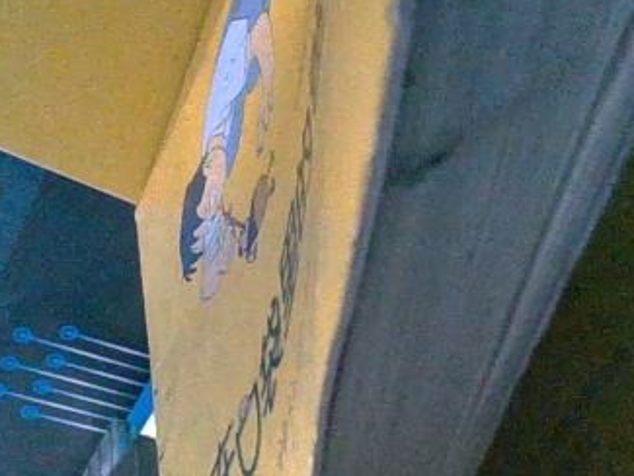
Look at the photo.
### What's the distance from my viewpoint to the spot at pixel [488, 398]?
6.1 cm

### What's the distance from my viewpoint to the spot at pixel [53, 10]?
23.5 cm

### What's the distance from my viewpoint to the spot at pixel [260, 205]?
14.5 cm

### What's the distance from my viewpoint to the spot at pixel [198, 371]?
16.1 cm

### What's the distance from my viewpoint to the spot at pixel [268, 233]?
13.6 cm

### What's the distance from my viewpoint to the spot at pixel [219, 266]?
16.4 cm

